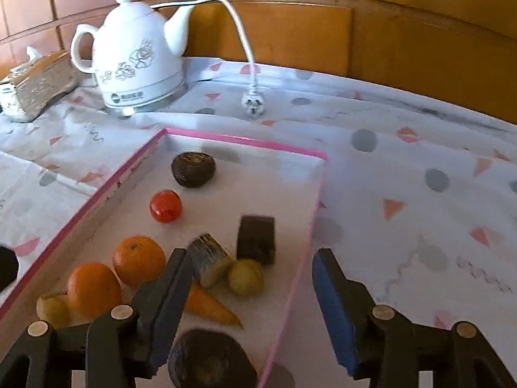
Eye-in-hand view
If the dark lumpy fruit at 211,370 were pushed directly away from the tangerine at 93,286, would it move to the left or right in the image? right
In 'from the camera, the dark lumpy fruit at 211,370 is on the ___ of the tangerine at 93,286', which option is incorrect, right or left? left
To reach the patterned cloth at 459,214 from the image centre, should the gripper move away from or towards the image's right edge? towards
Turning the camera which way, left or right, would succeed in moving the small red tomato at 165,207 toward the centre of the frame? left
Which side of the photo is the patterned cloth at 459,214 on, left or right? right
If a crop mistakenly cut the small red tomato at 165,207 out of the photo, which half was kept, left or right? right
